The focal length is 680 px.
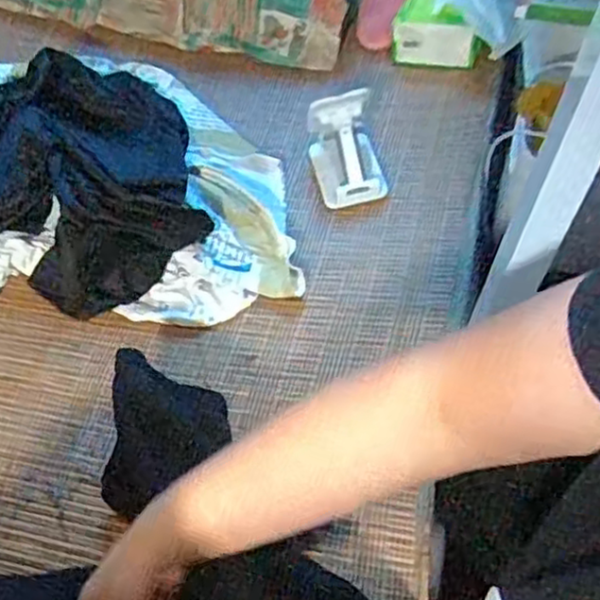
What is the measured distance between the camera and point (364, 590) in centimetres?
51.5

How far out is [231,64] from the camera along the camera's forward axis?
923 mm

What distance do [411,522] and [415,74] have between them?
0.559m

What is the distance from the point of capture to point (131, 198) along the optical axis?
2.241 ft

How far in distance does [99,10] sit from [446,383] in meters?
0.789

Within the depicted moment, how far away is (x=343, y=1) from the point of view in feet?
2.907

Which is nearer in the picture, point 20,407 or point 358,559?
point 358,559

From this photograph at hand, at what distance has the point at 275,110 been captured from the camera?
86.2 cm

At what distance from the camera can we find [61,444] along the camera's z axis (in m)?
0.590

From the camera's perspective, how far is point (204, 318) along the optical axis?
675 mm

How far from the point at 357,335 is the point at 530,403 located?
0.301 m

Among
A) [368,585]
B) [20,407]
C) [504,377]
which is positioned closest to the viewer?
[504,377]

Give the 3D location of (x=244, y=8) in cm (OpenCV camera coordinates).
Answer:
(-7.6, -35.7, 90.3)

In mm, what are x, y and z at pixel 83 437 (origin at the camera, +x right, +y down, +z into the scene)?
(-198, 127, 596)

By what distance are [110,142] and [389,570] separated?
518 mm

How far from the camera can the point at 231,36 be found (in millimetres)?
922

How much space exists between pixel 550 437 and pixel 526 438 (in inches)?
0.47

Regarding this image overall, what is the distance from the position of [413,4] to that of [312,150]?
0.691 ft

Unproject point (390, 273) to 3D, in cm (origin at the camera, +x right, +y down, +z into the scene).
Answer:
(8.3, -2.2, 69.8)

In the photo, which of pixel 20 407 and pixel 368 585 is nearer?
pixel 368 585

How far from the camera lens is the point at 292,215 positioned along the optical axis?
74.6 centimetres

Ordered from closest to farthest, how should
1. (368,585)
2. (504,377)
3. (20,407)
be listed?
(504,377) → (368,585) → (20,407)

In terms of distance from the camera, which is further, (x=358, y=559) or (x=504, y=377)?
(x=358, y=559)
